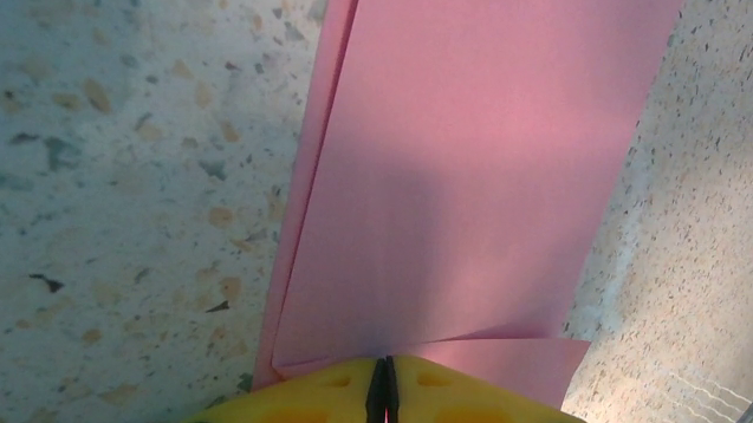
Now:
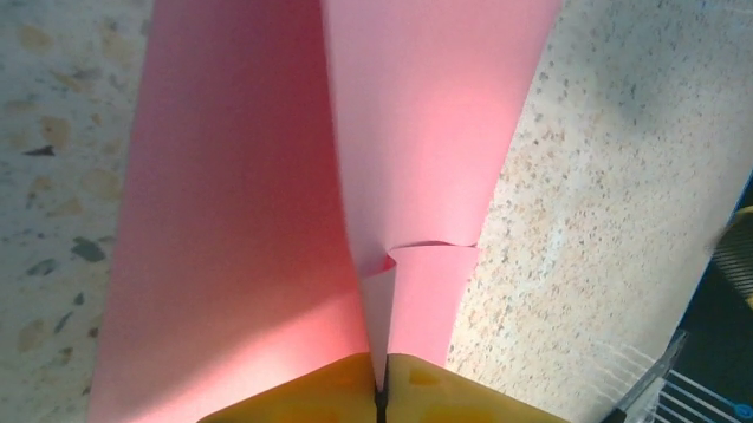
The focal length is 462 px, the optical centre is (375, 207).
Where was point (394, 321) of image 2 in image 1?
hidden
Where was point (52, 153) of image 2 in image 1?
[227, 306]
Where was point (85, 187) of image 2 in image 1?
[250, 330]
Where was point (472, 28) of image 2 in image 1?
[567, 122]
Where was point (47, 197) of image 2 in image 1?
[222, 344]
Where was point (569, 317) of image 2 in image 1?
[660, 371]
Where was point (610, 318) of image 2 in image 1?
[702, 365]
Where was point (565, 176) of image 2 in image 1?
[654, 237]
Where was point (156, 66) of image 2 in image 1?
[309, 217]
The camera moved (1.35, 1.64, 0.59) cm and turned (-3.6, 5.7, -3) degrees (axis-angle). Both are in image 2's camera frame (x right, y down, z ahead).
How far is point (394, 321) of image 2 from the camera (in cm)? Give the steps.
Same point in image 1: hidden, so can't triangulate
Depth by eye ≈ 12.7 cm
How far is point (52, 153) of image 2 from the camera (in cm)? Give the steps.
Same point in image 1: (227, 306)
Lens distortion: small
Without the rotation = (227, 306) rotated by (3.6, -5.7, 3) degrees = (172, 270)
Parallax in x = 172 - 52 = 120 px
Pixels from centre = 172 - 375 = -203 px
Depth = (focal length * move right - pixels from centre * move ahead) / parallax = (462 * 1.35 - (-203) * 0.59) / 120 = (623.7 - (-119.77)) / 120 = 743.47 / 120 = 6.2 cm
